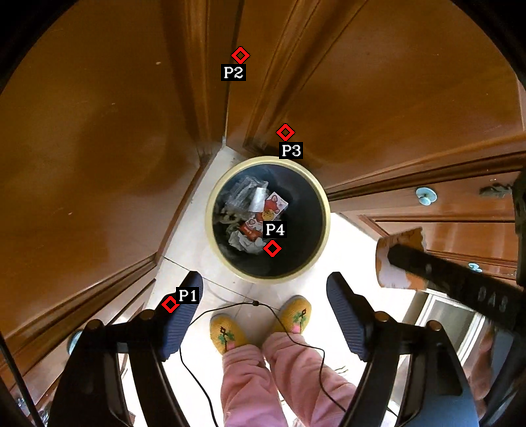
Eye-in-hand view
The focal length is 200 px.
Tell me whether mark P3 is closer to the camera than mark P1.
No.
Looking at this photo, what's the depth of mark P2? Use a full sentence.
Mark P2 lies at roughly 7.1 inches from the camera.
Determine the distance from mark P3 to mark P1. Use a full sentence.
Going straight from mark P3 to mark P1 covers 12.8 inches.
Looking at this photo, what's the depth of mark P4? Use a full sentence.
The camera sees mark P4 at a depth of 21.3 inches.
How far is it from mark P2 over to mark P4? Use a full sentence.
The direct distance between mark P2 and mark P4 works out to 17.8 inches.
